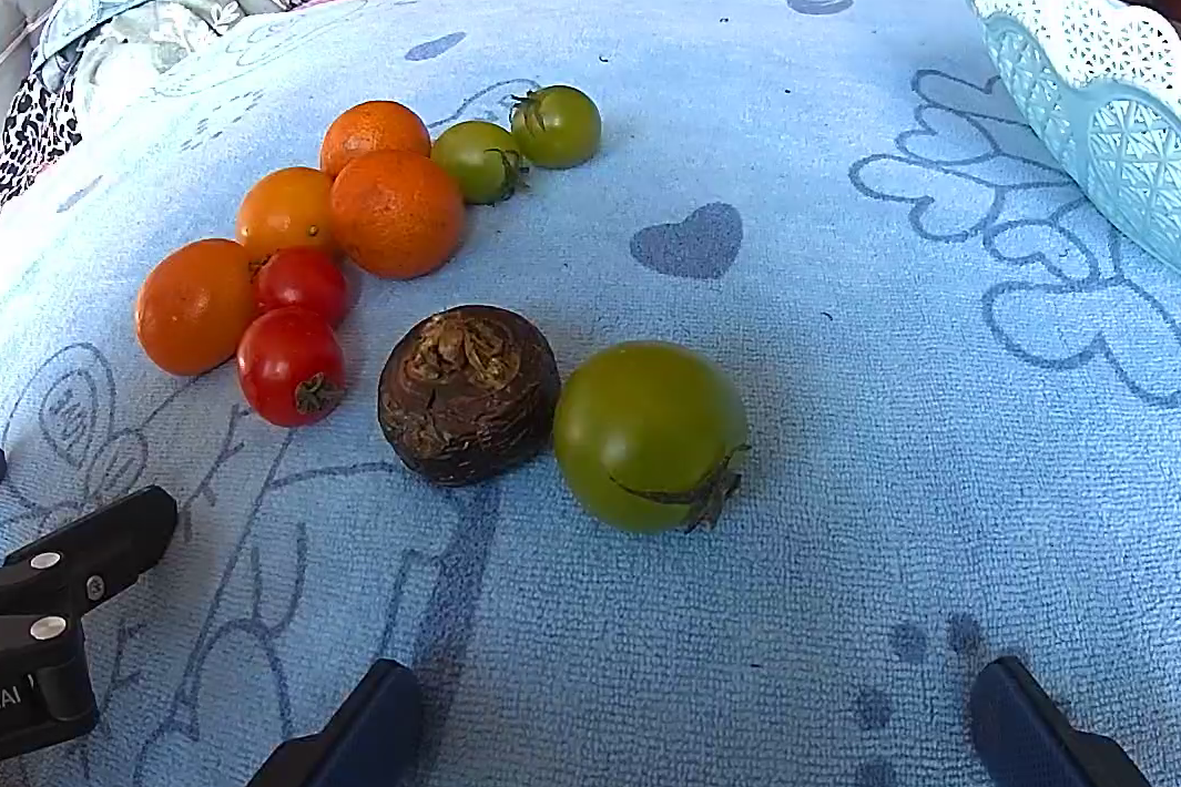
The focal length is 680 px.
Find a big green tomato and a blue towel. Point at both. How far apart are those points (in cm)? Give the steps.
Big green tomato: pixel (648, 436), depth ≈ 11.2 cm
Blue towel: pixel (808, 527), depth ≈ 12.9 cm
Difference across the image ≈ 3.4 cm
Depth difference = 12.9 − 11.2 = 1.7 cm
Distance = √(difference across the image² + depth difference²) = √(3.4² + 1.7²) = 3.8 cm
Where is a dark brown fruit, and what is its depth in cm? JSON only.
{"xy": [464, 395], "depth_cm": 12.6}
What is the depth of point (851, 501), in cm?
13.1
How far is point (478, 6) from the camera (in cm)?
34.5
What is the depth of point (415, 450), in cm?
12.6
